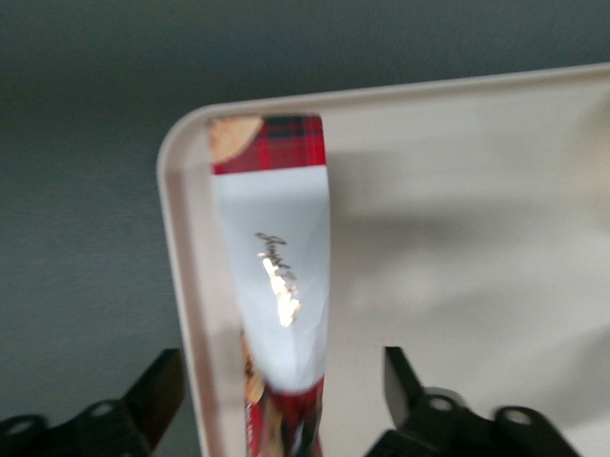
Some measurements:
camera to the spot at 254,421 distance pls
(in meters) 0.135
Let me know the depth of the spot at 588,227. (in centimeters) 22.4
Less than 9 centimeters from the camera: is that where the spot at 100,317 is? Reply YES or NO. NO
